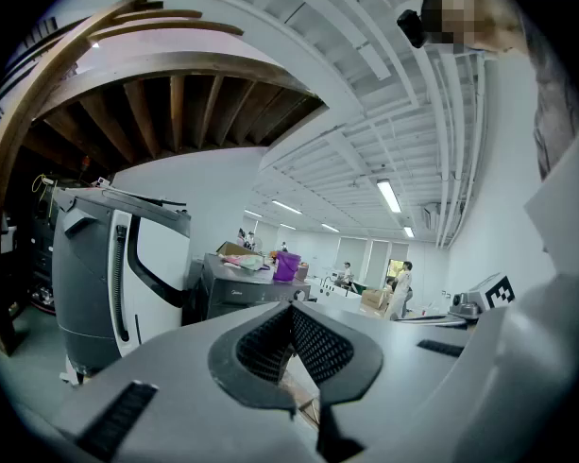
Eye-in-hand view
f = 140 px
depth of the point at (235, 185)
I need it in feet. Answer in JSON.
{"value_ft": 6.2}
does the washing machine at (245, 291) exceed 3 ft in distance from the camera
Answer in JSON.
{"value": false}
Checking: how far is the point at (277, 229) from my camera right now? I need it in feet. Answer in JSON.
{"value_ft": 16.8}
Of the two, the point at (371, 211) and the point at (395, 243), which is closest to the camera? Answer in JSON.
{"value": "point at (371, 211)"}
